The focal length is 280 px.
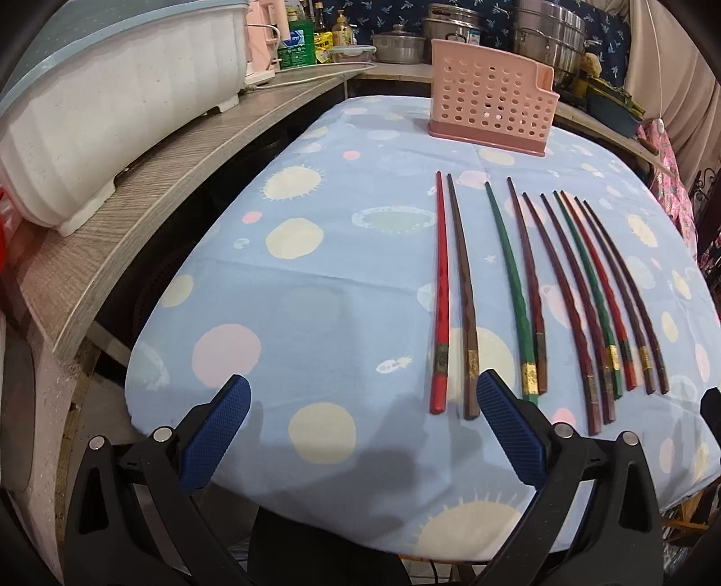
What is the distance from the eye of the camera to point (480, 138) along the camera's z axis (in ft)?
1.05

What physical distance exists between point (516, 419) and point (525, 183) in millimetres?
285

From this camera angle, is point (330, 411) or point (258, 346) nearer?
point (330, 411)

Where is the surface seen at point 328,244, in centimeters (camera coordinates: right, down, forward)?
(-2.5, -3.7, 21.1)

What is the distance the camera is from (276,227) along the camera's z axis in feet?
0.75

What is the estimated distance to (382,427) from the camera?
5.10 inches

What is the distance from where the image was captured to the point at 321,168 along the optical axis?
284mm

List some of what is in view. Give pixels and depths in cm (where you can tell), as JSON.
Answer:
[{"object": "pink perforated utensil holder", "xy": [489, 110], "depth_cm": 28.3}, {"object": "wooden counter", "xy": [149, 199], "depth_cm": 16.6}, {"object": "white dish rack", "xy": [103, 100]}, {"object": "blue spotted tablecloth", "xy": [316, 289], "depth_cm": 18.5}]

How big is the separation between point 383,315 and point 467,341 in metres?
0.05

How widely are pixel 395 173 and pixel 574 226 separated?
0.644 feet

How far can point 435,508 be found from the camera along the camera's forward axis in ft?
0.33

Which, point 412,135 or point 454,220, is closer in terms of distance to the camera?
point 454,220

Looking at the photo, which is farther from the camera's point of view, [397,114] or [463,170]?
[397,114]

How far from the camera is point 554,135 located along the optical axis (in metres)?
0.39

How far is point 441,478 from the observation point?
0.11 meters

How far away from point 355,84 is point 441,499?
820mm

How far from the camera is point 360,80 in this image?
577 mm

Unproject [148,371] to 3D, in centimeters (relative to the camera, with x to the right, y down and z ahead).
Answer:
(-15.2, 5.6, 14.9)
